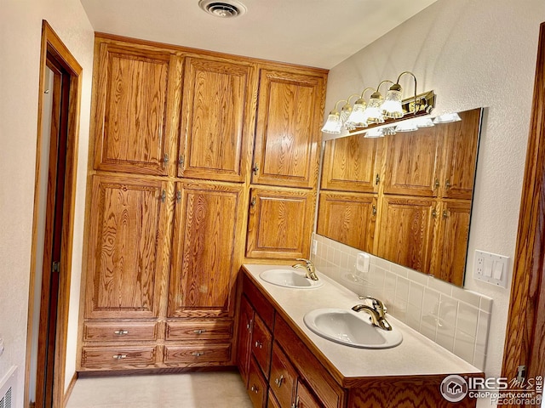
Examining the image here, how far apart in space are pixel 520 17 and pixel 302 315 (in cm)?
148

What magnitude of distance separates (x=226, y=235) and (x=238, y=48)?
1.31 metres

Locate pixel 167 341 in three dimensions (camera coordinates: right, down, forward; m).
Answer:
(-0.75, 0.99, 2.90)

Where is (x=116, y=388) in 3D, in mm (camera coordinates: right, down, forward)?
(-1041, 1229, 2693)

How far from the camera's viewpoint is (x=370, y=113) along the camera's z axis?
85.1 inches

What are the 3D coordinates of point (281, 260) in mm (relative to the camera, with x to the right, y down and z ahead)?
(68, 432, 3082)

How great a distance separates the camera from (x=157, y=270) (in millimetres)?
2854

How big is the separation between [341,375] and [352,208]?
1300 mm

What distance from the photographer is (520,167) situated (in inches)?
54.4

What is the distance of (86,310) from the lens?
274 centimetres

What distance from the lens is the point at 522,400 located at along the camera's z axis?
1322 millimetres

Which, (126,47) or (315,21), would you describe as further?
(126,47)

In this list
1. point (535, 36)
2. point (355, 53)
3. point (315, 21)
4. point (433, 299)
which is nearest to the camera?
point (535, 36)

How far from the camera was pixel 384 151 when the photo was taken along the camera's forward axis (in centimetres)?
221

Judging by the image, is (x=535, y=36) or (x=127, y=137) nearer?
(x=535, y=36)

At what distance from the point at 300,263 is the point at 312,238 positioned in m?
0.22

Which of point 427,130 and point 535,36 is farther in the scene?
point 427,130

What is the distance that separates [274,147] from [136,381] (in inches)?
75.6

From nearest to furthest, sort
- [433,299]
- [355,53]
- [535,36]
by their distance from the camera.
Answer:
[535,36]
[433,299]
[355,53]

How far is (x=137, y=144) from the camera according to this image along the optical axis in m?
2.76

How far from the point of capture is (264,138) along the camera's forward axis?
298cm

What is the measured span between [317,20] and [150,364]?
2.51m

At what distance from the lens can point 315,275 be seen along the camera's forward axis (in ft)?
8.84
